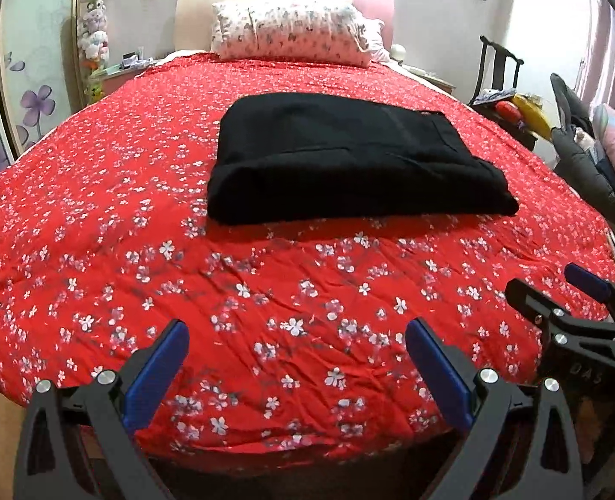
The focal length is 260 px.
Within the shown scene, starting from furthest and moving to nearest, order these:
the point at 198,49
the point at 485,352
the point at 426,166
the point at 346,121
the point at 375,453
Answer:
the point at 198,49 > the point at 346,121 > the point at 426,166 > the point at 485,352 > the point at 375,453

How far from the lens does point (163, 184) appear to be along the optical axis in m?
0.218

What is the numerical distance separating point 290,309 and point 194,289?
0.057m

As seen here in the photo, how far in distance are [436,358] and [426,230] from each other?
136 millimetres

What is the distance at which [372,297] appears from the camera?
5.89 inches

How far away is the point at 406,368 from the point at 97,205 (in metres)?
0.270

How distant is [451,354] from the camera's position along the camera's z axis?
0.259 feet

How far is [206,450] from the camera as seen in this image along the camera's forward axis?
3.67 inches

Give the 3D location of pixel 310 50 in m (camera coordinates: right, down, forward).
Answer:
(0.021, -0.865, 0.906)

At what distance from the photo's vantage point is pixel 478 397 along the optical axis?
0.190 feet

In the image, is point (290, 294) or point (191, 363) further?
point (290, 294)

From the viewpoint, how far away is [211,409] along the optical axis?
104 mm

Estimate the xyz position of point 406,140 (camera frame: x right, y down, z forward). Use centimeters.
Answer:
(11.1, -12.1, 26.1)

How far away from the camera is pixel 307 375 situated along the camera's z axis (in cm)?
11.9

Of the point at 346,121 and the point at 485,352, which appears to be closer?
the point at 485,352

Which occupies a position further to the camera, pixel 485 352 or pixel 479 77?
pixel 479 77

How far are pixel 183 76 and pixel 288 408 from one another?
953mm

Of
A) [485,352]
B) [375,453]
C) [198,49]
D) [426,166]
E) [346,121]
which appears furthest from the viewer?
[198,49]

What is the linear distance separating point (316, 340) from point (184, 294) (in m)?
0.079

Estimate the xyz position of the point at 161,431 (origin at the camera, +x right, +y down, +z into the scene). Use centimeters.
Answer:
(-7.0, 8.9, 9.1)

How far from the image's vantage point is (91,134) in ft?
1.075

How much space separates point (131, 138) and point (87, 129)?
0.613 feet

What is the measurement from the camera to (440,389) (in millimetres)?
75
